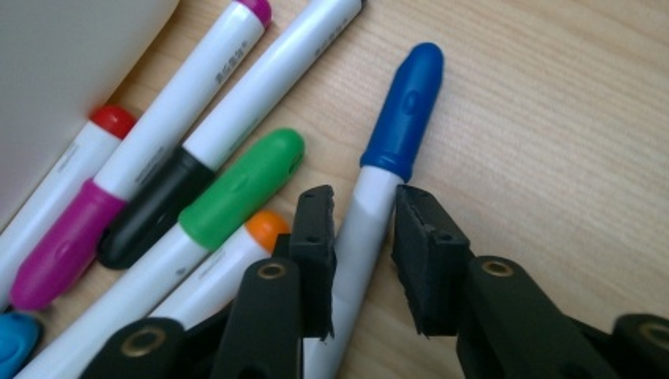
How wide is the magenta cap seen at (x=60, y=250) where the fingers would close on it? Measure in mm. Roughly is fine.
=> ~16 mm
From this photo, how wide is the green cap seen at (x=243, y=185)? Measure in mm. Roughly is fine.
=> ~16 mm
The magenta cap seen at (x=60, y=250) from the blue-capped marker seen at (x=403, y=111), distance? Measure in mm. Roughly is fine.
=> ~120 mm
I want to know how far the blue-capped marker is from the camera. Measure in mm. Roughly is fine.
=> ~111 mm
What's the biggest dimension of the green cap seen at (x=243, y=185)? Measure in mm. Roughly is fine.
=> ~46 mm
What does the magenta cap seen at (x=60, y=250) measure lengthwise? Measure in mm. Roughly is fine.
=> ~46 mm
